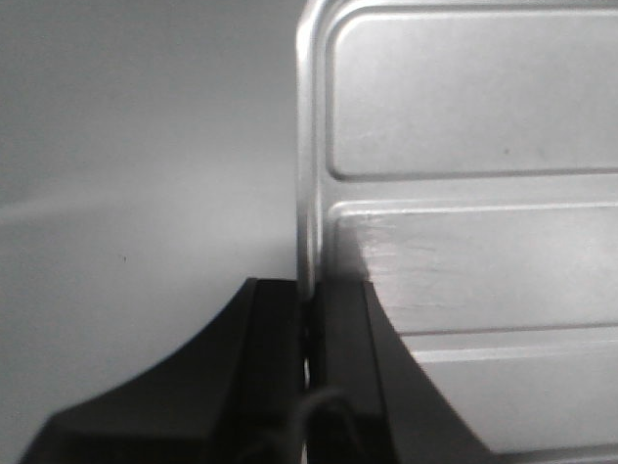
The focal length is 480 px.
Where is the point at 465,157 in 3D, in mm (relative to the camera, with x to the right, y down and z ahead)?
(40, -19, 123)

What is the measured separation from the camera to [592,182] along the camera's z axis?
127mm

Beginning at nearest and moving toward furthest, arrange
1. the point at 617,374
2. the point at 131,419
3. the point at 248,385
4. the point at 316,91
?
the point at 131,419 → the point at 248,385 → the point at 316,91 → the point at 617,374

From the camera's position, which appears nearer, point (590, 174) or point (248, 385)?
point (248, 385)

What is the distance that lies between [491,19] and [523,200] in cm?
4.6

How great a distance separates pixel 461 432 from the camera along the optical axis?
0.211 feet

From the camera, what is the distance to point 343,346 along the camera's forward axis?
0.281 feet

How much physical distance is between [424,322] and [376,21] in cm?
8.1

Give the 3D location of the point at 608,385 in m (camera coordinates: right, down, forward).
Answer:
(0.088, 0.045, 0.146)

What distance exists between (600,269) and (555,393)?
0.039 m

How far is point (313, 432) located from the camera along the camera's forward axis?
0.079 metres

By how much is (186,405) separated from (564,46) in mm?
114

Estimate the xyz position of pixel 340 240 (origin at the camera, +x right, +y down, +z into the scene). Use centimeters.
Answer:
(0.8, 0.2, 11.9)

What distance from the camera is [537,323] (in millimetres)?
141

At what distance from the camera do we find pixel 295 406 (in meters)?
0.074

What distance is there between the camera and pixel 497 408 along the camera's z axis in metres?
0.147

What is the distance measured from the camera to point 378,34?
0.110 meters

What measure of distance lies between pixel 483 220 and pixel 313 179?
4.9 centimetres

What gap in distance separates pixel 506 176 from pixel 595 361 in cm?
6.4

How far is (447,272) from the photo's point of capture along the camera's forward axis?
13.4 cm

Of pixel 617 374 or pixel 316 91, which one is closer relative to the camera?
pixel 316 91

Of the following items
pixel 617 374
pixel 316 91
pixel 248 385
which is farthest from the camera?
pixel 617 374

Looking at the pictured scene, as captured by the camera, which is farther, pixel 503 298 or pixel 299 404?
pixel 503 298
